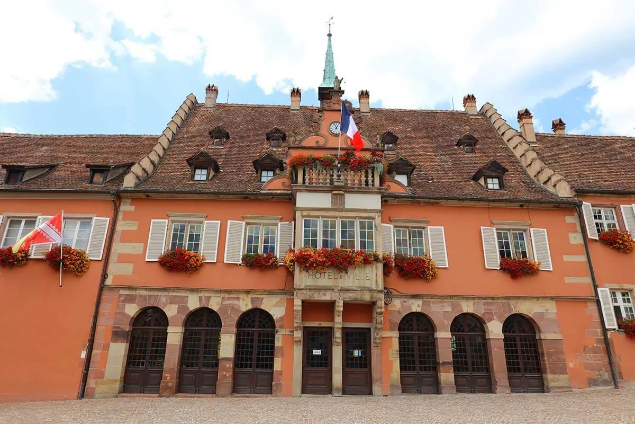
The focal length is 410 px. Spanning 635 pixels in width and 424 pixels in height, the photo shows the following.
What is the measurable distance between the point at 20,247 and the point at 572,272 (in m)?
18.6

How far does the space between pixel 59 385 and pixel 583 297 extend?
57.9 feet

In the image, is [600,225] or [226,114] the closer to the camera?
[600,225]

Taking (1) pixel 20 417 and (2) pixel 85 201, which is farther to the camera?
(2) pixel 85 201

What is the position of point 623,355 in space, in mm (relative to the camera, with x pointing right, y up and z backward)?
(10275, -4822, -13719)

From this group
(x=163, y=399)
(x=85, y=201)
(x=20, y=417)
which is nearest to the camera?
(x=20, y=417)

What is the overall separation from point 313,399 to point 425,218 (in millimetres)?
7368

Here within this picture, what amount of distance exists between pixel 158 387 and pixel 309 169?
8.84 metres

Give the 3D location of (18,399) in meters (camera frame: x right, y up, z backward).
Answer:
(-9.30, -5.81, -12.70)

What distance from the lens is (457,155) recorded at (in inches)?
728

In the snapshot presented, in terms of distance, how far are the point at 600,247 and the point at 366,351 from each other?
944 cm

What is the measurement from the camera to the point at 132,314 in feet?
45.1

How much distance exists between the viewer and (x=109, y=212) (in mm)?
14898

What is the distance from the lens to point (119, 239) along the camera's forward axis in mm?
14555

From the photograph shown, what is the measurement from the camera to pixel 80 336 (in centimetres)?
1332

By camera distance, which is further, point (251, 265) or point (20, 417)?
point (251, 265)

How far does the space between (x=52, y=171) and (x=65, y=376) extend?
8.31 m

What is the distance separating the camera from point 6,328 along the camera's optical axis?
13.3m

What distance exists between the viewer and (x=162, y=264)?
14.0m

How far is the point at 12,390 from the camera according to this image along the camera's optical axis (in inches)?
503

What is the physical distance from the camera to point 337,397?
12859mm

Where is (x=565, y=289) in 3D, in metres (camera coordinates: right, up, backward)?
(8.77, -2.74, -14.45)

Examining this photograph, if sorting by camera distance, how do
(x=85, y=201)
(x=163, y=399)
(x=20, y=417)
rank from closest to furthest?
(x=20, y=417) < (x=163, y=399) < (x=85, y=201)
